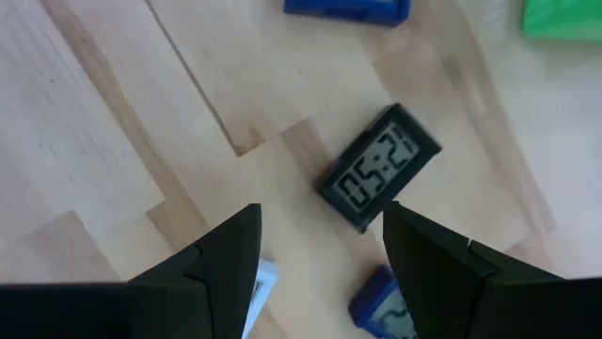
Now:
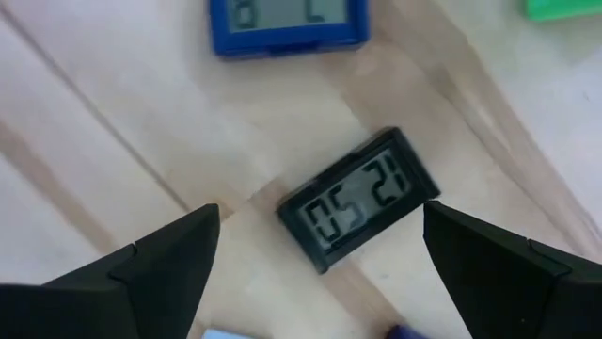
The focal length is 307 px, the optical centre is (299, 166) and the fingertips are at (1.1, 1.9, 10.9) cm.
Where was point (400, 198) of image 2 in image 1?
[410, 159]
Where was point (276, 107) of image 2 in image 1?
[319, 61]
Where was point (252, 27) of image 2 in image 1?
out of view
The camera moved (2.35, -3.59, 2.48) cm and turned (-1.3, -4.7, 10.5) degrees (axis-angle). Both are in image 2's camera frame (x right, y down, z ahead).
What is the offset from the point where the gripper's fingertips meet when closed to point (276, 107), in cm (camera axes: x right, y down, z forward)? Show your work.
Same point in image 1: (319, 61)
Lens distortion: small
Corrected for the turn = (319, 61) rotated by (1.3, 4.7, -10.5) degrees = (324, 48)
Disparity in y = 48 - 107 = -59 px
Pixels from centre = 48 - 166 = -118 px
Depth = (focal length * move down - pixels from centre * move ahead) / disparity = (307 * (-3.59) - (-118) * 2.48) / (-59) = (-1102.13 - (-292.64)) / (-59) = -809.49 / (-59) = 13.7 cm
Right of the camera = (x - centre x) * depth / focal length = (276 - 299) * 13.7 / 307 = -1.0 cm
Down from the camera = (y - centre y) * depth / focal length = (107 - 166) * 13.7 / 307 = -2.6 cm
From the fingertips = (right, down, depth) - fingertips = (-1.0, -2.6, 13.7) - (1.1, 1.9, 10.9) = (-2.1, -4.5, 2.8) cm
If I closed now, would that point be between the fingertips? no
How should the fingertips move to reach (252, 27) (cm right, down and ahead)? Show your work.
Same point in image 1: out of view, so can't triangulate
Depth: about 12.1 cm
Right of the camera = (x - centre x) * depth / focal length = (252 - 299) * 12.1 / 307 = -1.9 cm
Down from the camera = (y - centre y) * depth / focal length = (27 - 166) * 12.1 / 307 = -5.5 cm
From the fingertips = (right, down, depth) - fingertips = (-1.9, -5.5, 12.1) - (1.1, 1.9, 10.9) = (-3.0, -7.4, 1.2) cm
If I closed now, would that point be between the fingertips? no
